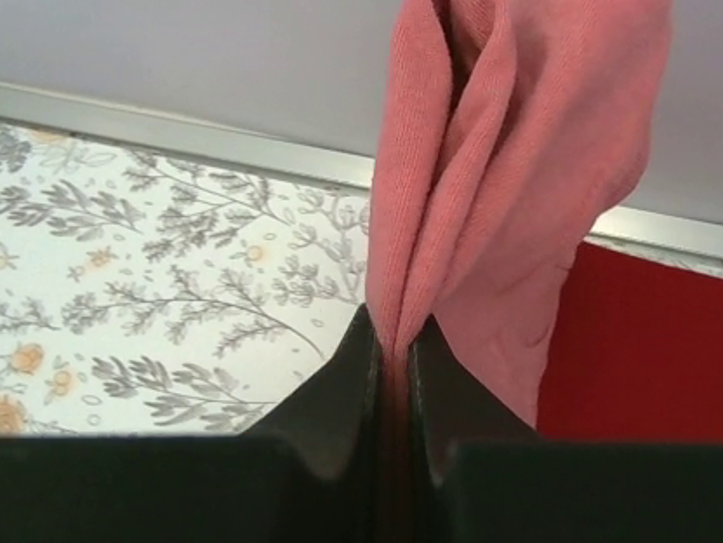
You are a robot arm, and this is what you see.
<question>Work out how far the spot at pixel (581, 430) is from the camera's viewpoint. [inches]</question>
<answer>13.6 inches</answer>
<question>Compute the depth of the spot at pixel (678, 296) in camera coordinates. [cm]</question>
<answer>35.4 centimeters</answer>
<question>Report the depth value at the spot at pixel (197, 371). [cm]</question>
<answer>39.9 centimeters</answer>
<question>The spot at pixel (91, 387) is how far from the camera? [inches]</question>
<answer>15.9 inches</answer>
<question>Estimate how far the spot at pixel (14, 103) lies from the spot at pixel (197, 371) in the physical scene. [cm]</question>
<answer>23.4 centimeters</answer>
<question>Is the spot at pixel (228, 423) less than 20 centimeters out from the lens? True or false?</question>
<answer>false</answer>
